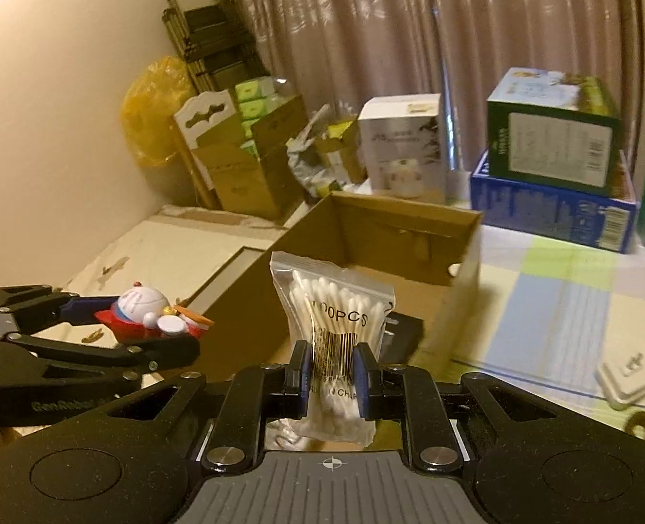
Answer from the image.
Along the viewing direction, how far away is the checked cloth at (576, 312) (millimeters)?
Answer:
approximately 379 mm
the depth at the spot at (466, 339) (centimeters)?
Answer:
approximately 40.3 cm
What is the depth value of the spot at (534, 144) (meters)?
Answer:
approximately 0.424 m
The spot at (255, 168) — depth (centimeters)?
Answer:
approximately 118.1 cm
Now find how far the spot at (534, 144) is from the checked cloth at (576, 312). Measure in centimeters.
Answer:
approximately 23.4 cm
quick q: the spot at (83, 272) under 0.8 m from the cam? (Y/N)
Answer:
N
